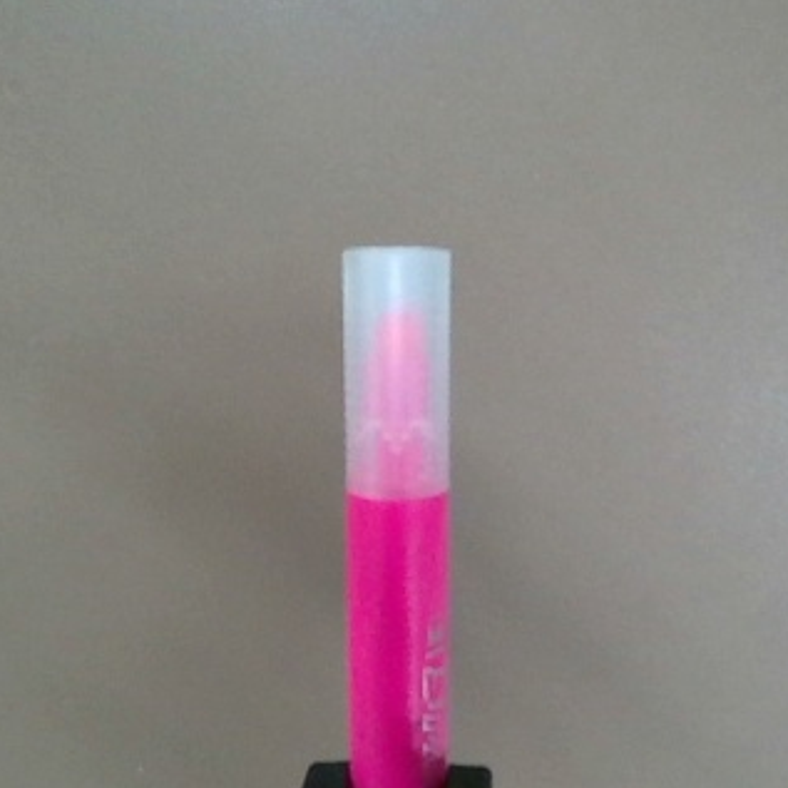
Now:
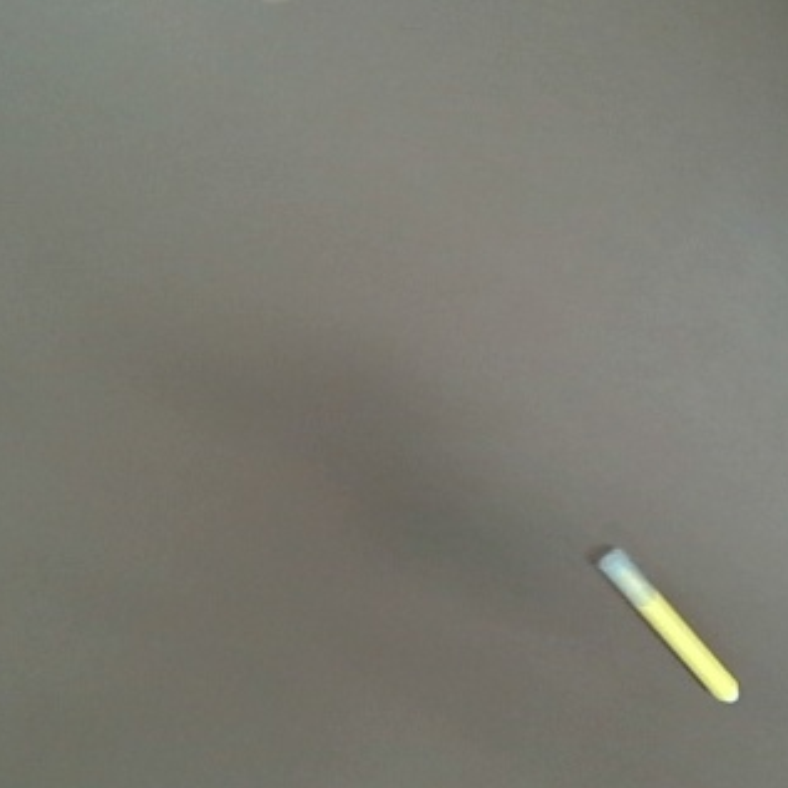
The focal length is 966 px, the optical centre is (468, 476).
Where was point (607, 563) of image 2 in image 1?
out of view
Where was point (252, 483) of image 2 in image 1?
[471, 581]
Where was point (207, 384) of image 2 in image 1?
[453, 451]
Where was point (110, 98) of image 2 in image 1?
[439, 66]
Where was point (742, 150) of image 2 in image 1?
out of view
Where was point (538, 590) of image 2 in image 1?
[758, 758]
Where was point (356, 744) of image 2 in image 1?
out of view
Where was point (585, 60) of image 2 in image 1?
out of view
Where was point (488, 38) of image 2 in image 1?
out of view
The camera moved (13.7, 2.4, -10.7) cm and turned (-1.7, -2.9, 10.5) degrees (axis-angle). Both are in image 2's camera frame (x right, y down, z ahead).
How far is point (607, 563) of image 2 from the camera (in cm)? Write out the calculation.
In image 1: out of view, so can't triangulate
Depth ~ 54.7 cm
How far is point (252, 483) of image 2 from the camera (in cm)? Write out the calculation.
In image 1: (471, 581)
Lens distortion: small
With the camera's turn undone = (471, 581) rotated by (1.7, 2.9, -10.5) degrees = (536, 546)
Parallax in x = 536 - 252 = 284 px
Pixels from centre = 536 - 468 = 68 px
Depth = (focal length * move right - pixels from centre * move ahead) / parallax = (966 * 13.7 - 68 * (-10.7)) / 284 = (13234.2 - (-727.6)) / 284 = 13961.8 / 284 = 49.2 cm
